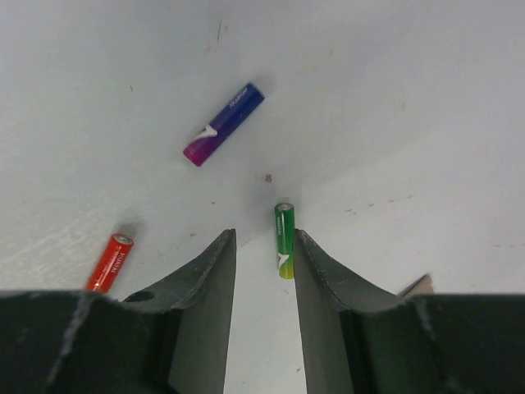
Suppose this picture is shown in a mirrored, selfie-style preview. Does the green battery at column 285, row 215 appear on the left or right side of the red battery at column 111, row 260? left
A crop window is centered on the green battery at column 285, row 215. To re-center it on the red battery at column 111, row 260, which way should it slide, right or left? left
